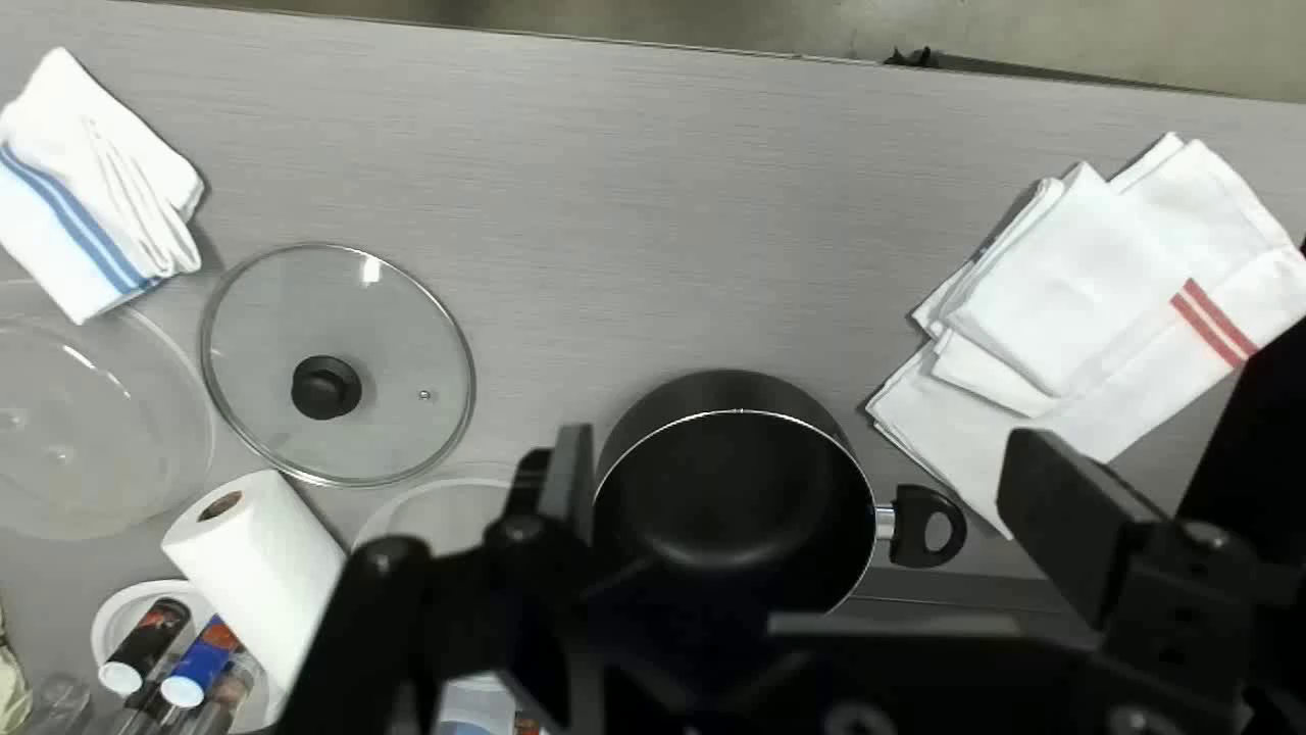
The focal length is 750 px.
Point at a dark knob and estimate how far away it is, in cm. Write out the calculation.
Pixel: (323, 384)
Edge pixels: (326, 355), (326, 419)
Apparent size = 419 - 355 = 64 px
Physical size ≈ 5.4 cm
Depth = focal length × physical size / apparent size = 750 × 5.4 / 64 = 63.3 cm
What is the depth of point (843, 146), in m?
0.598
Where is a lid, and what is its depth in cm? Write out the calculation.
Pixel: (333, 345)
Edge pixels: (222, 281), (449, 450)
Apparent size = √((449 - 222)² + (450 - 281)²) = 283 px
Physical size ≈ 24.5 cm
Depth = focal length × physical size / apparent size = 750 × 24.5 / 283 = 64.9 cm
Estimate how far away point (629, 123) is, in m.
0.597
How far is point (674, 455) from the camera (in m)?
0.703
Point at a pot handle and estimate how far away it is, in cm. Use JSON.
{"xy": [918, 503], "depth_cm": 61.8}
